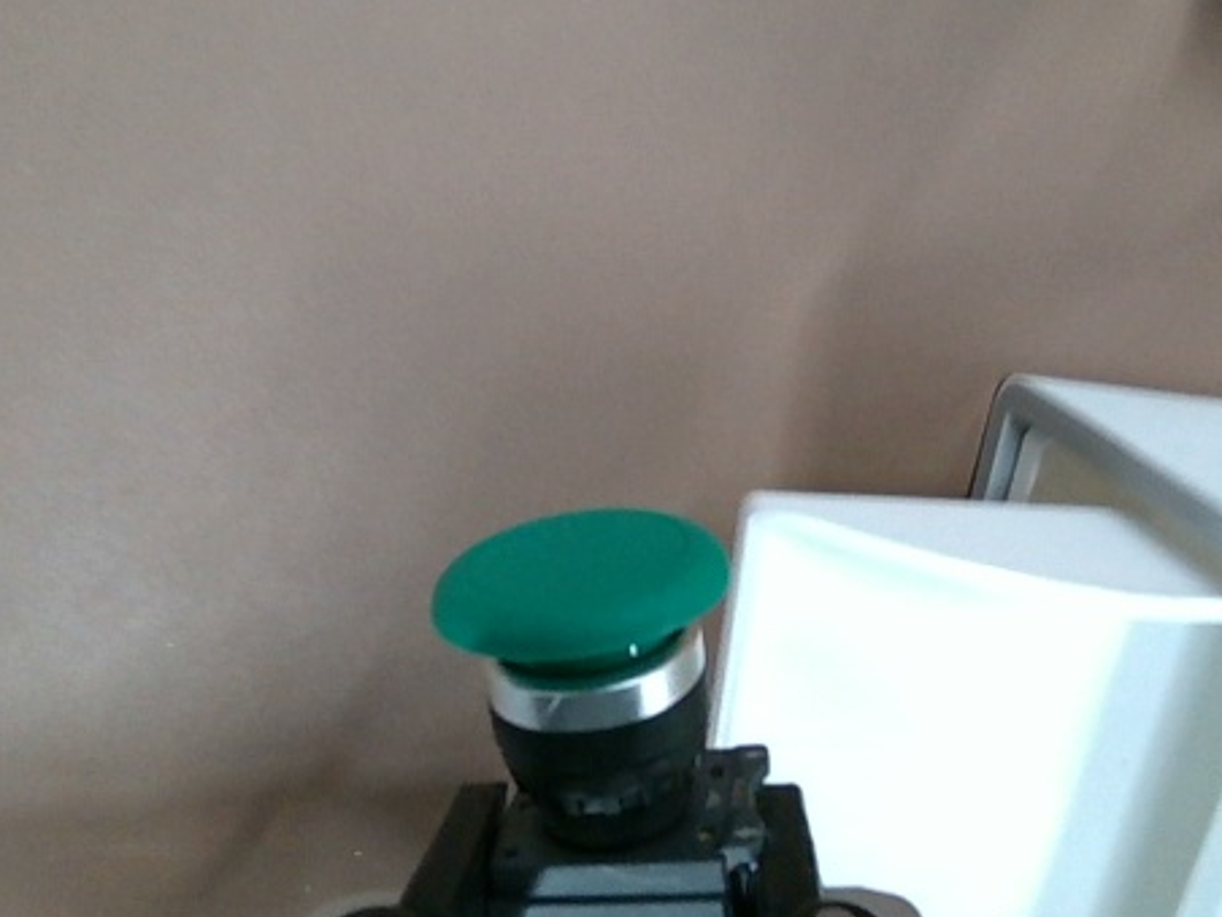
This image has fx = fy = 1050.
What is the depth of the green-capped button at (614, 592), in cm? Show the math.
Actual size ≈ 3.7 cm
Edges: (433, 592), (723, 592)
Apparent size = 723 − 433 = 290 px
Depth = focal length × actual size ÷ apparent size = 1050 × 3.7 ÷ 290 = 13.4 cm
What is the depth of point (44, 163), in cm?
29.0
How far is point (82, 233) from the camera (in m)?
0.298
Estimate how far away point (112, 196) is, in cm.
29.5
